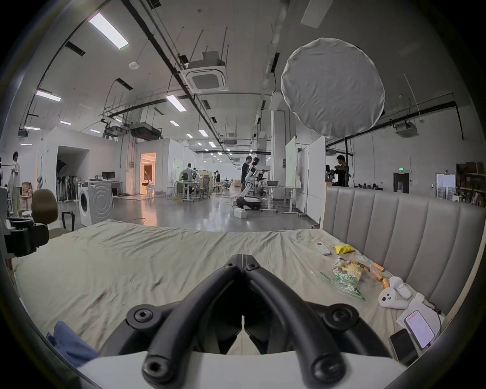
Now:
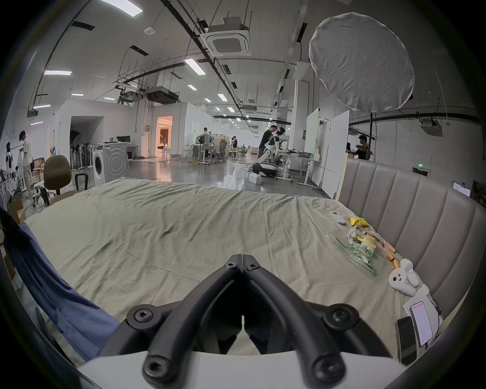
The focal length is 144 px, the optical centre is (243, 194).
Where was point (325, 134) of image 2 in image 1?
[304, 160]
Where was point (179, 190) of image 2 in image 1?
[164, 236]
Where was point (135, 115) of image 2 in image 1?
[119, 150]
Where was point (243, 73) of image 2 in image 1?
[222, 107]
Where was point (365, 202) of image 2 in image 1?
[348, 227]
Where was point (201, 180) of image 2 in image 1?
[187, 218]
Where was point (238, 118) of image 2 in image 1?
[219, 152]
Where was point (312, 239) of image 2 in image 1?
[298, 276]
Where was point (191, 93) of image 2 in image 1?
[173, 129]
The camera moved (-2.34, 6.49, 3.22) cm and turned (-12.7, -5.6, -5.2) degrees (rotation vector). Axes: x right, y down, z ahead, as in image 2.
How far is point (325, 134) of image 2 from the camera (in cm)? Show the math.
Match in image 1: (304, 160)
Lens distortion: too large to triangulate
Estimated depth ≈ 306.7 cm
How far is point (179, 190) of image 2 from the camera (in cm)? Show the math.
Match in image 1: (164, 236)
Lens distortion: too large to triangulate
Estimated depth ≈ 88.5 cm
